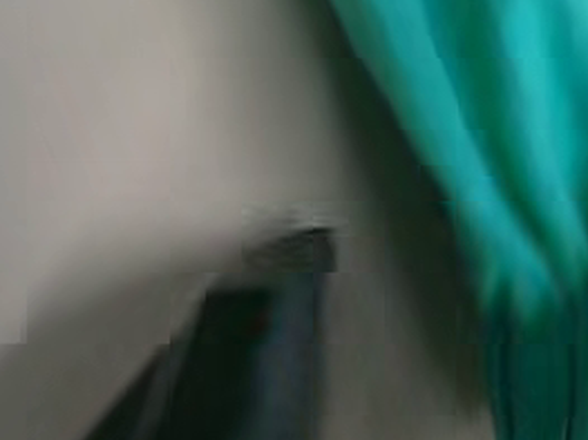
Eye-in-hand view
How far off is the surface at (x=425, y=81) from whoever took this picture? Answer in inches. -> About 3.4in.
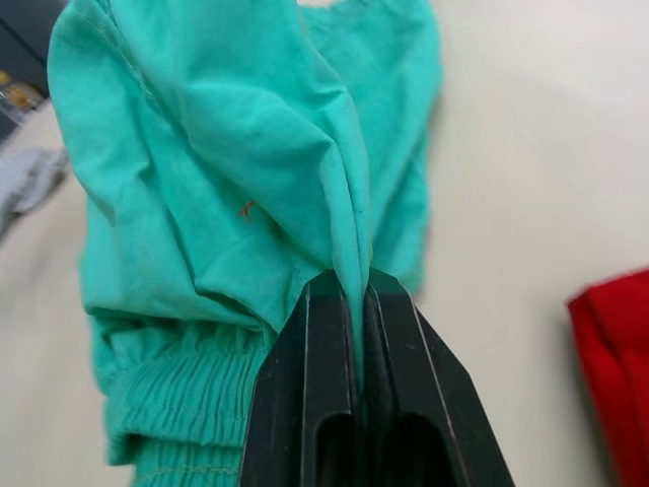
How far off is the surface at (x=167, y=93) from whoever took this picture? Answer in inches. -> About 4.9in.
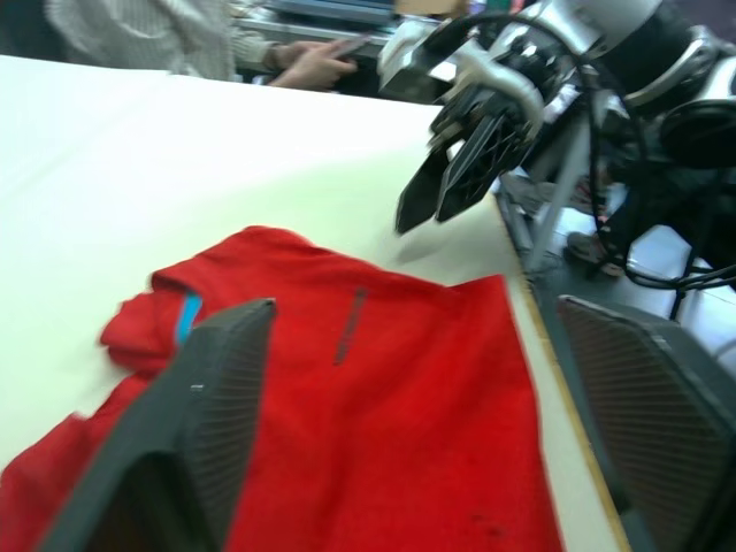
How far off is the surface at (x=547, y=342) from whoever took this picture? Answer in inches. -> About 10.9in.
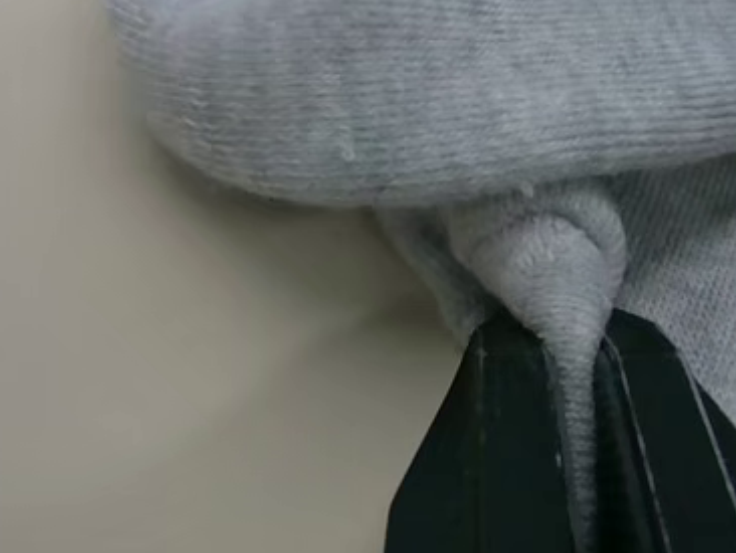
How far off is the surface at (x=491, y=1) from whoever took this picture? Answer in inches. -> About 3.2in.
